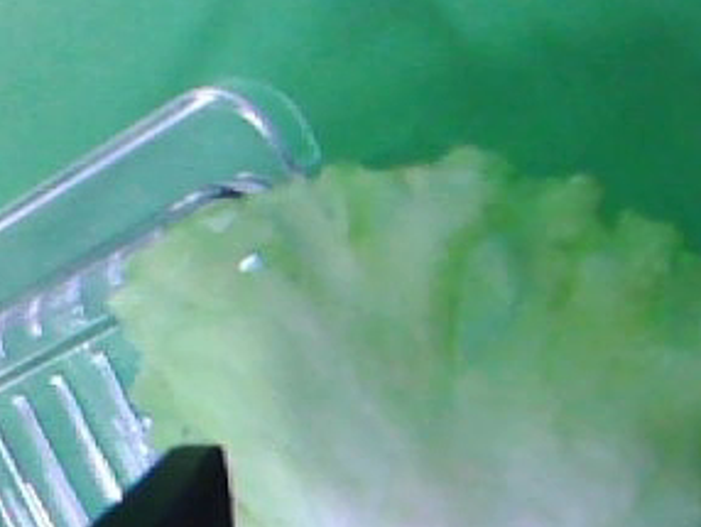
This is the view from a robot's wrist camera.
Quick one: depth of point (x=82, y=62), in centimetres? 21.2 centimetres.
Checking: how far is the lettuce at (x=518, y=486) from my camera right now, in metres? 0.129 metres.
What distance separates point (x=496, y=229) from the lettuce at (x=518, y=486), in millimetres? 28 millimetres.
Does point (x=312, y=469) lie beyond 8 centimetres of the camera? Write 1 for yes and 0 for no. 1
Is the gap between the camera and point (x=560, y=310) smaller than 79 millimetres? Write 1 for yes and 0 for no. 0
